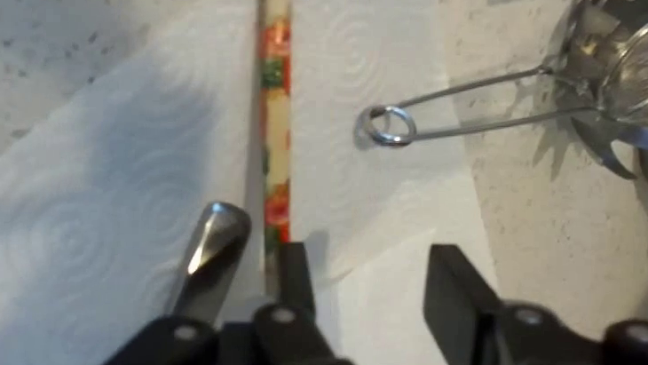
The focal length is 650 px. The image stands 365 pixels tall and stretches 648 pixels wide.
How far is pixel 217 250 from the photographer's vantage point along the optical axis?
0.611 ft

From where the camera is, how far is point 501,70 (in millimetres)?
271

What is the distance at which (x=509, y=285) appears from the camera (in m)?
0.34

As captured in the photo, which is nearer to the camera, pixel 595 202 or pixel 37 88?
pixel 37 88

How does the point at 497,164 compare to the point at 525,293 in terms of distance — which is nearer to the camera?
the point at 497,164

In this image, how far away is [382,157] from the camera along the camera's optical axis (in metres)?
0.23

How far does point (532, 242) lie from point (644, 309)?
22.2 cm

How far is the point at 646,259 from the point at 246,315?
0.36m

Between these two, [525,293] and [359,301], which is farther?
[525,293]

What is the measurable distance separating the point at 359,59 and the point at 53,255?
0.364ft

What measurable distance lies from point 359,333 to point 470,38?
119mm

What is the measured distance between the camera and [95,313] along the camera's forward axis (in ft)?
0.55

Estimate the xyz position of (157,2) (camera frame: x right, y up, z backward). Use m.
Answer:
(-0.040, 0.043, -0.153)

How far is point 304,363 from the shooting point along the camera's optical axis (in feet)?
0.33

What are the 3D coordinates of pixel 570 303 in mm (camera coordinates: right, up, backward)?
(146, -73, -406)

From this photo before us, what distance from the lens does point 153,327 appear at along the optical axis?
116mm

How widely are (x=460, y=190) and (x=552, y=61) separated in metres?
0.07

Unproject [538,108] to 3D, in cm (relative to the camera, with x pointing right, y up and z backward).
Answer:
(9.3, 3.2, -30.0)

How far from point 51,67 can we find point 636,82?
0.742 feet

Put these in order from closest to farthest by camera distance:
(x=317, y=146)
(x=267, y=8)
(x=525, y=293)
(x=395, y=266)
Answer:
(x=267, y=8), (x=317, y=146), (x=395, y=266), (x=525, y=293)

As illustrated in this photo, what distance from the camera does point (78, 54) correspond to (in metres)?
0.14

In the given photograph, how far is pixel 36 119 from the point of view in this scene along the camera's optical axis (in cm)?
14.1

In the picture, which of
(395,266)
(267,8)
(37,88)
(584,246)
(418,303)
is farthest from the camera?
(584,246)
